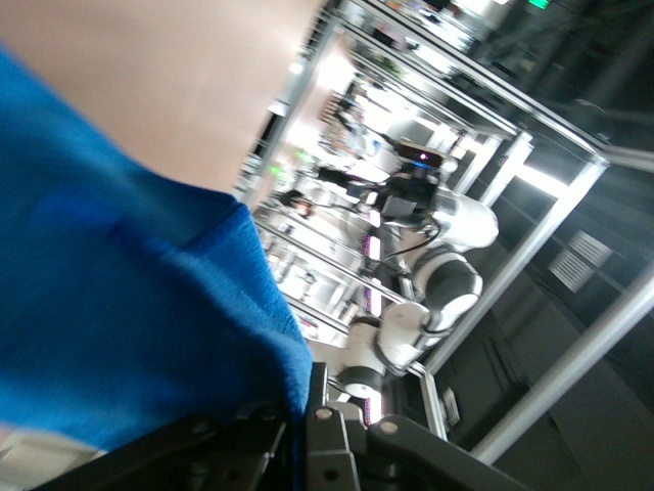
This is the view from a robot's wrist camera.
Input: what is distance between the surface at (146,339) and the towel at pixel (123,328)
Measure in inches. Just the number.
Output: 0.5
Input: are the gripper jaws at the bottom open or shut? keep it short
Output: shut on the fabric
Input: Estimate the distance from the camera to the towel at pixel (123,328). Measure in inches. Just the number.
Output: 7.4
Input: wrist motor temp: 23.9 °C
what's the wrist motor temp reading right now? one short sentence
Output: The wrist motor temp reads 23.9 °C.
Input: Depth comparison between the surface at (77,367) and the surface at (394,435): which is farther?
Output: surface at (77,367)
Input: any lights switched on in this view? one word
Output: Yes
Input: Which one is more distant from the lens: the surface at (290,331) or the surface at (101,100)?
Output: surface at (101,100)
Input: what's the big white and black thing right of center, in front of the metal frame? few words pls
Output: a robot arm
